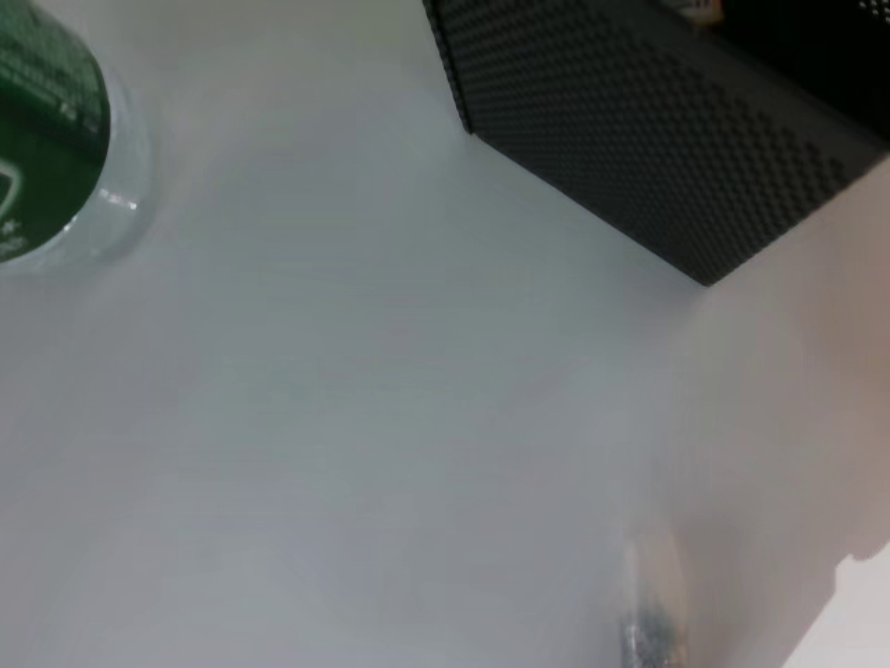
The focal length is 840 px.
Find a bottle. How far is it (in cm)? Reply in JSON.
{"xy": [75, 146], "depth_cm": 17.5}
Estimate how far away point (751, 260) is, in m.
0.196
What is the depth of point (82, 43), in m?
0.186
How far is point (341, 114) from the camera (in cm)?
21.1
